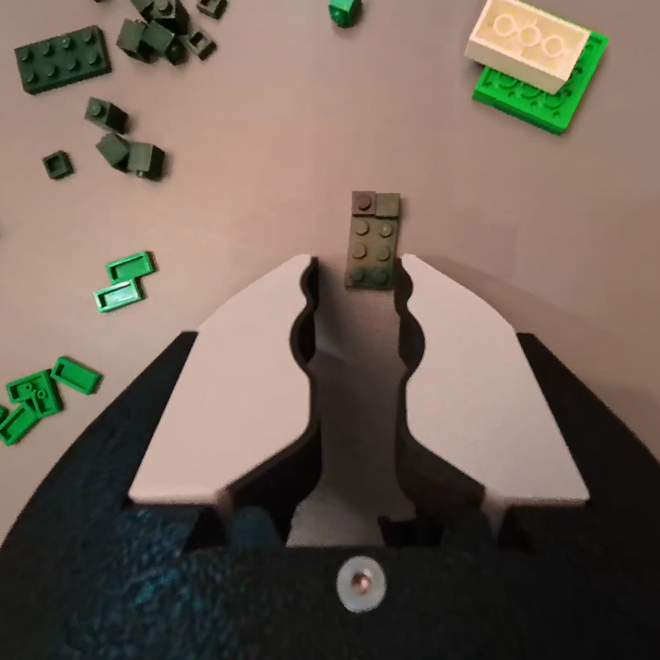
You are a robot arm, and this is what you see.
camera-to-surface at (611, 324) distance = 136 mm
the surface at (127, 210) / the surface at (636, 317) distance = 181 mm
viewer distance to the surface at (377, 89) = 139 mm
true distance the surface at (377, 89) to the surface at (239, 254) = 75 mm
depth of the surface at (239, 254) = 151 mm
distance camera to the surface at (569, 67) = 115 mm
measured depth of the surface at (347, 409) = 151 mm
the surface at (127, 210) z-depth = 154 mm
